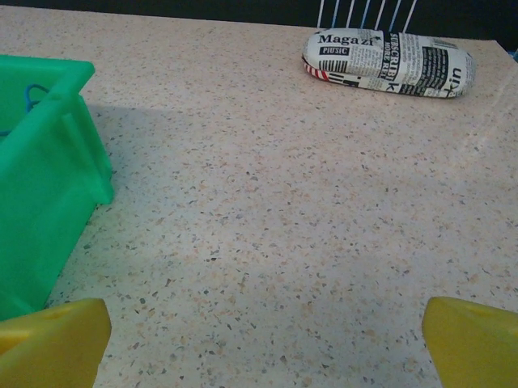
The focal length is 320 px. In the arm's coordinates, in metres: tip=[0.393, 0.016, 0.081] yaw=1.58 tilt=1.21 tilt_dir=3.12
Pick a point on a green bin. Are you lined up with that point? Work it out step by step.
Green bin: at (48, 178)
Where the gripper would land if lowered vertically: (255, 376)
Gap right in the picture: about -0.098 m
Gap up in the picture: about 0.068 m
Picture right, in the arm's axes = (cos(yaw), sin(yaw)) = (cos(1.58), sin(1.58)) = (-0.009, 1.000)
Picture up, in the arm's axes = (-sin(yaw), cos(yaw)) = (-1.000, -0.009)
Move = gap right * picture right + gap up * picture up = -0.098 * (-0.009, 1.000) + 0.068 * (-1.000, -0.009) = (-0.067, -0.099) m
Target = tip + move = (0.393, 0.016) + (-0.067, -0.099) = (0.326, -0.083) m
Distance to move = sqrt((-0.067)^2 + (-0.099)^2) = 0.120 m
Lined up (within 0.02 m)? 0.120 >= 0.02, so no
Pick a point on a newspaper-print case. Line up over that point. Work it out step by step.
Newspaper-print case: at (388, 62)
Where the gripper would land if lowered vertically: (255, 376)
Gap right in the picture: about 0.118 m
Gap up in the picture: about 0.248 m
Picture right, in the arm's axes = (cos(yaw), sin(yaw)) = (cos(1.58), sin(1.58)) = (-0.009, 1.000)
Picture up, in the arm's axes = (-sin(yaw), cos(yaw)) = (-1.000, -0.009)
Move = gap right * picture right + gap up * picture up = 0.118 * (-0.009, 1.000) + 0.248 * (-1.000, -0.009) = (-0.249, 0.116) m
Target = tip + move = (0.393, 0.016) + (-0.249, 0.116) = (0.144, 0.132) m
Distance to move = sqrt((-0.249)^2 + 0.116^2) = 0.275 m
Lined up to begin with (within 0.02 m)? 0.275 >= 0.02, so no
